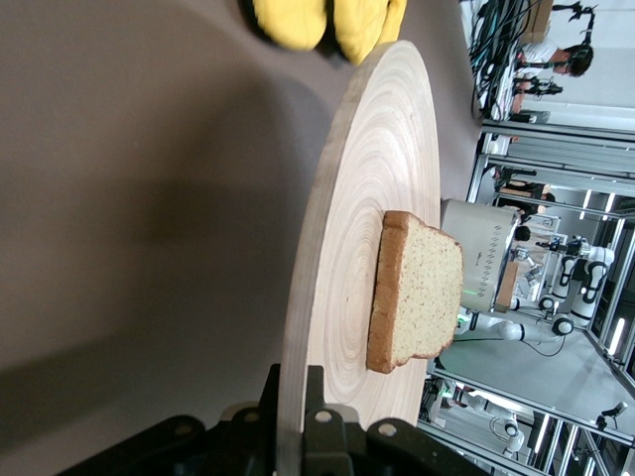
The z-distance from the camera to the point at column 608, row 436 is 1738mm.
The distance from the camera to the point at column 602, row 384 comes out to 2338mm.
The point at column 342, row 155 is at a depth of 128mm.
Looking through the camera, the point at column 45, row 44 is about 129mm away.
In camera coordinates, the point at column 136, row 407 has a depth of 203mm.
In this image, the depth of the point at column 473, row 120 is roughly 1160mm.
